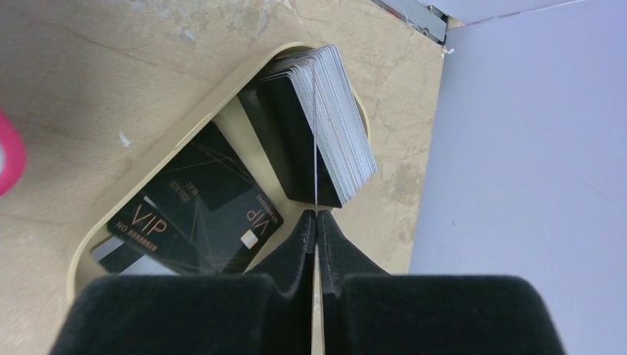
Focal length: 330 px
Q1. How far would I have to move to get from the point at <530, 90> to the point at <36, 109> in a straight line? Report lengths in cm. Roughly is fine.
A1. 38 centimetres.

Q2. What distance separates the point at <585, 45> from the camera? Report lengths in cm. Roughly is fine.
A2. 29 centimetres.

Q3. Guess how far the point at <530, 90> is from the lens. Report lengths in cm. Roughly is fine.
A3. 32 centimetres.

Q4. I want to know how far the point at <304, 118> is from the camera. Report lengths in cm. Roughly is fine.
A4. 18 centimetres.

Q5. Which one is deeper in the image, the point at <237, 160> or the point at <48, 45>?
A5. The point at <237, 160>.

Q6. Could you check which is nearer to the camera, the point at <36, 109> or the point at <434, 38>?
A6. The point at <36, 109>.

